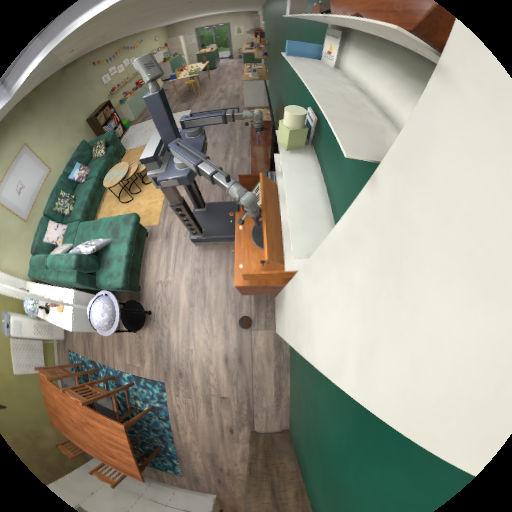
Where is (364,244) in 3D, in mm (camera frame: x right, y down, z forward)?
(188, -20, 288)

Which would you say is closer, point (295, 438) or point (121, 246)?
point (295, 438)

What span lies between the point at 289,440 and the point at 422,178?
236.2 centimetres

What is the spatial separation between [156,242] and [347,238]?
249.0 centimetres

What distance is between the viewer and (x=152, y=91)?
61.8 centimetres

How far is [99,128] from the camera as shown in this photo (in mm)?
2475

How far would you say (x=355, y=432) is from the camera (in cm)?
38.2

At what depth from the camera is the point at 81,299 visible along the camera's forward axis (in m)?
1.32

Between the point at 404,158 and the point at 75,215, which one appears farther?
the point at 75,215

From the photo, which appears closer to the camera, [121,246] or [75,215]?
[121,246]

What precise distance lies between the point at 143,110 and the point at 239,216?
18.563 feet

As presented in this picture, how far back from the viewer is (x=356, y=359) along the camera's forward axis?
0.945 feet

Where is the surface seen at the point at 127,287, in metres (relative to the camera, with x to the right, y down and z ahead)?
(-1.451, 0.356, 1.758)

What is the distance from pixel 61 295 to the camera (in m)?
1.21

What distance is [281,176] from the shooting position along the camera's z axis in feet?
3.49

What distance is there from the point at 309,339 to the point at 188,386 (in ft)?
6.29

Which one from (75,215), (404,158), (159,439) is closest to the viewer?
(404,158)

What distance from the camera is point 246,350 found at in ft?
6.18

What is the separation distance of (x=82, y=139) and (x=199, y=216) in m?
3.74

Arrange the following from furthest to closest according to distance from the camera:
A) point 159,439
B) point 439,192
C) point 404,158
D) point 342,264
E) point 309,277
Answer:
point 159,439
point 309,277
point 342,264
point 404,158
point 439,192

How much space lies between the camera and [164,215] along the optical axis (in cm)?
243.5

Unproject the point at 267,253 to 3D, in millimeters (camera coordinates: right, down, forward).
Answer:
(50, -11, 821)

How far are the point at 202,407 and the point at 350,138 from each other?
255.3 centimetres
